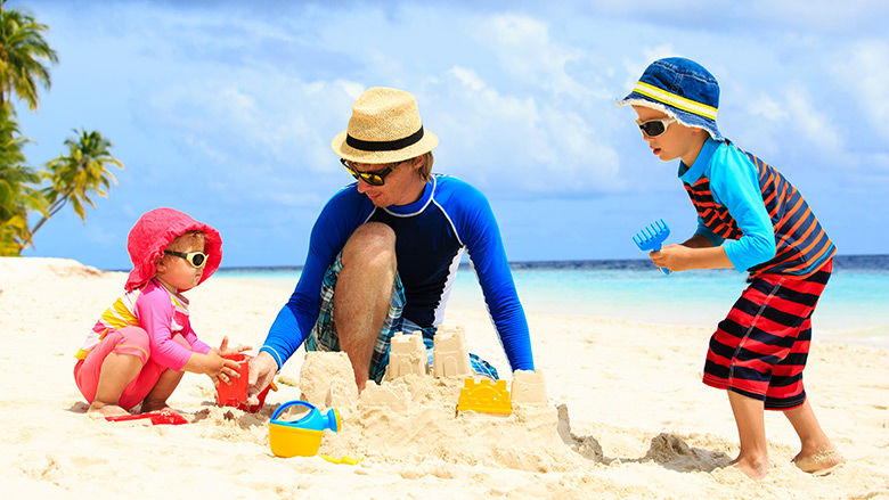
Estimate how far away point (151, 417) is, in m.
2.89
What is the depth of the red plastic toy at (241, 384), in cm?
300.4
